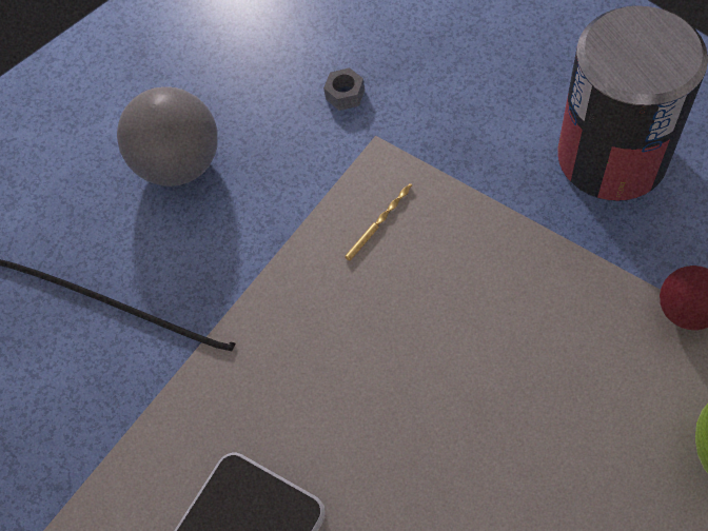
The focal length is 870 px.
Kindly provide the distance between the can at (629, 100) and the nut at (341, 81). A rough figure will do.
approx 229 mm

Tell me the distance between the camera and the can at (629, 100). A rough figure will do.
Its depth is about 483 mm.

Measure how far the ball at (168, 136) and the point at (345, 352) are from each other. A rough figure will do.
My estimate is 179 mm.

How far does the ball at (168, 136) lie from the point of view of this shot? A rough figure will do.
Somewhere near 562 mm.

